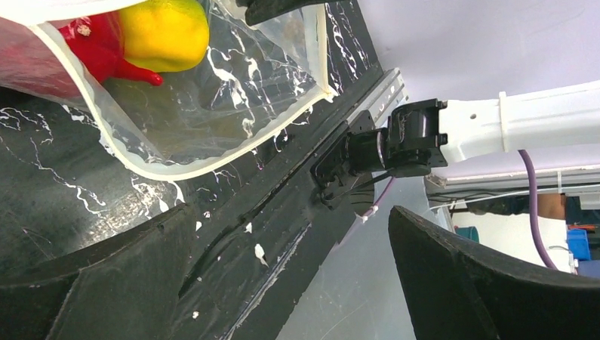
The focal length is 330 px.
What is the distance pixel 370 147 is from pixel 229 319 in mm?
280

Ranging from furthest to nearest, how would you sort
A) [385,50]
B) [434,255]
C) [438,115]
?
1. [385,50]
2. [438,115]
3. [434,255]

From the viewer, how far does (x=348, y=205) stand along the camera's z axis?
0.492m

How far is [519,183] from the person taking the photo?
0.660m

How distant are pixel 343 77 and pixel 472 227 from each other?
2738 mm

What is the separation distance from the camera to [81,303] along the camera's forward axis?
71mm

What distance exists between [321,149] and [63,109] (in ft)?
1.002

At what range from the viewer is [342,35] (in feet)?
1.778

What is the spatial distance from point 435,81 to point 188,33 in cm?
57.6

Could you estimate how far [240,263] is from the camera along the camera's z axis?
32.8 centimetres

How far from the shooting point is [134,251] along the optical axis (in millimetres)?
94

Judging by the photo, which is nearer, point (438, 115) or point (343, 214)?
point (438, 115)

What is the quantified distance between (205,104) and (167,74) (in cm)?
4.4

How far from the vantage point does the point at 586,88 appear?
31.6 cm

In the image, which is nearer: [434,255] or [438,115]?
[434,255]

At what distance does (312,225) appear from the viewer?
0.422m

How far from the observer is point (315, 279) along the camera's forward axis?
412mm

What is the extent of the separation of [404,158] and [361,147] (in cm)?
6.9

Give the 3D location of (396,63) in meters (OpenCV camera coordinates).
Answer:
(0.204, -0.225, 0.691)

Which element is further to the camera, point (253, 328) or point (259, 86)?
point (259, 86)

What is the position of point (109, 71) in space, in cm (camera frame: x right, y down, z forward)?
(-11.1, -5.7, 18.8)

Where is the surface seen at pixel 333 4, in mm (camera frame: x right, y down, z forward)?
(54, -267, 530)

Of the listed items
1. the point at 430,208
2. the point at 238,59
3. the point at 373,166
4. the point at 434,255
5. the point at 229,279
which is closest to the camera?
the point at 434,255
